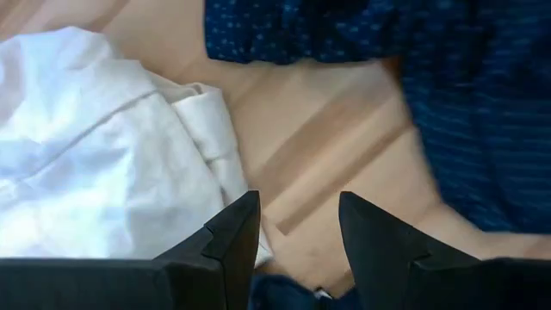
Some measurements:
Prompt: gripper pushed 50 centimeters where it points... still short of the navy sleeve located at (278, 31)? Return a boolean.
Response: false

Prompt: Tell me if the navy sleeve located at (278, 31) is further right than the fingers. Return a boolean.
Response: false

Prompt: Do the fingers need to come up or go down in the wrist cam's view to aim at the navy sleeve located at (278, 31)?
Response: up

